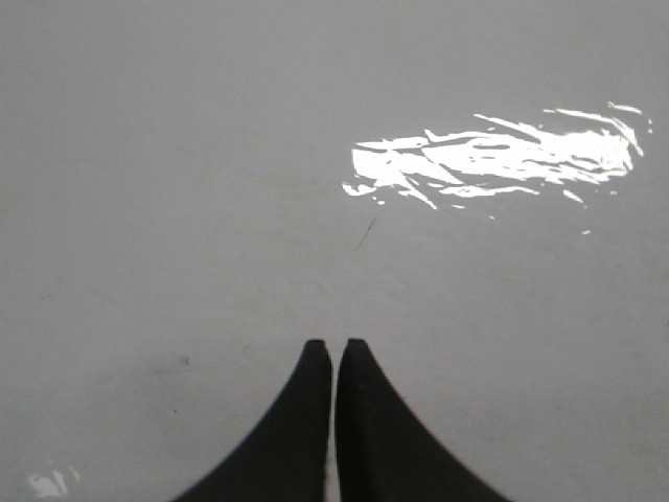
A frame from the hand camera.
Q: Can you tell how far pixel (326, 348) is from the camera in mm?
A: 106 mm
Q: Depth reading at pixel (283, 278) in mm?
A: 209 mm
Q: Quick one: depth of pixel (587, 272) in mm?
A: 213 mm
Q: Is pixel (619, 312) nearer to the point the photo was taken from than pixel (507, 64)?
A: yes
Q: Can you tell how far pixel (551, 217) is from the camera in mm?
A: 221 mm
